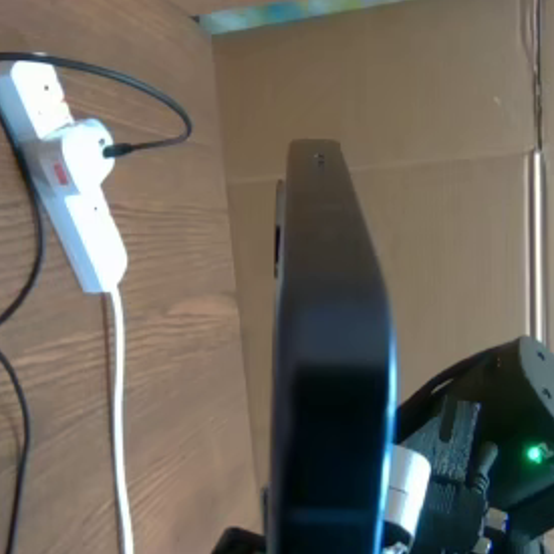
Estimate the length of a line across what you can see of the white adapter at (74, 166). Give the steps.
Real size: about 19.5 cm
Edge pixels: (27, 61), (122, 273)
Size in pixels = sqrt((122 - 27)^2 + (273 - 61)^2) = 232 px
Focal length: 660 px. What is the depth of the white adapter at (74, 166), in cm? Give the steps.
Depth = focal length * real size / size in pixels = 660 * 19.5 / 232 = 55.5 cm
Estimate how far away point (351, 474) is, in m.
0.057
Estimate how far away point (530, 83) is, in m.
0.858
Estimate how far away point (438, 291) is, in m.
0.945
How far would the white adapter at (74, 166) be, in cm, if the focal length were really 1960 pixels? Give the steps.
Depth = focal length * real size / size in pixels = 1960 * 19.5 / 232 = 164.7 cm
